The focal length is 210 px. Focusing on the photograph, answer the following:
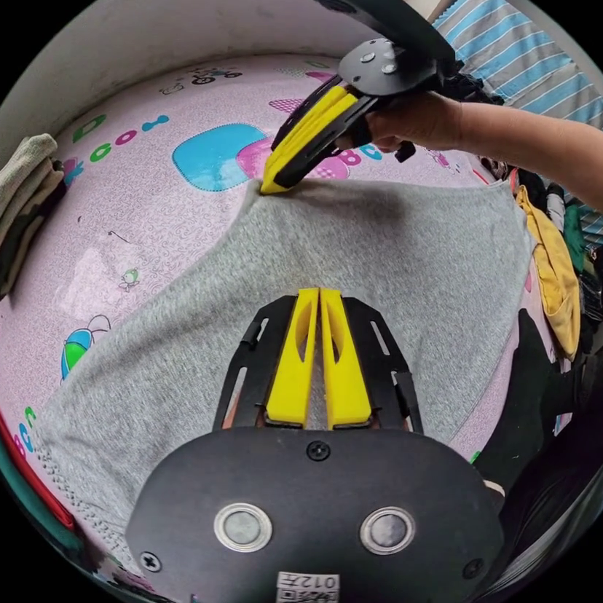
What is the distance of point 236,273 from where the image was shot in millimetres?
181

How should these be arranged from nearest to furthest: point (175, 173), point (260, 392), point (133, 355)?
point (260, 392)
point (133, 355)
point (175, 173)

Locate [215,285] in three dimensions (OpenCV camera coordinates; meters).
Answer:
(-0.077, -0.014, 0.173)

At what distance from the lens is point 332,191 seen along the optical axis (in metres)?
0.237

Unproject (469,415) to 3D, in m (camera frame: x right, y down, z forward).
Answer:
(0.237, 0.166, 0.202)

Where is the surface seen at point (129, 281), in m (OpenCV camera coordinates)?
(-0.187, -0.020, 0.175)

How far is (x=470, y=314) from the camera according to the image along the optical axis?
9.97 inches

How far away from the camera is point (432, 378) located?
209mm

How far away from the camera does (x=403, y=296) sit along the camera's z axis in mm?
229

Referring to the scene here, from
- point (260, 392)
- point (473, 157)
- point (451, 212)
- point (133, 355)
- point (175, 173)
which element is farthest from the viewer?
point (473, 157)

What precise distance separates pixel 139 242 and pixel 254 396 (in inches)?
9.11

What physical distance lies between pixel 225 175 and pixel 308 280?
18.7cm

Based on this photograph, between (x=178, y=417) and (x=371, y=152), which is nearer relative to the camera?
(x=178, y=417)

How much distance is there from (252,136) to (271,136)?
3.1cm

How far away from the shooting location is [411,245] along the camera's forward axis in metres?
0.255

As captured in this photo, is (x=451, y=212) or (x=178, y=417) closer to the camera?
(x=178, y=417)

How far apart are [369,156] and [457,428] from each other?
1.531 ft

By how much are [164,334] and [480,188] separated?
0.762m

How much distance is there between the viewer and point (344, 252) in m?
0.222

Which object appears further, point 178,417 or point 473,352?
point 473,352

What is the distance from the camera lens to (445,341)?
22.8 cm

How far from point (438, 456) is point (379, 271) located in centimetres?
21.2

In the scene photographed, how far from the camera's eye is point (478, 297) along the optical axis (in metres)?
0.268
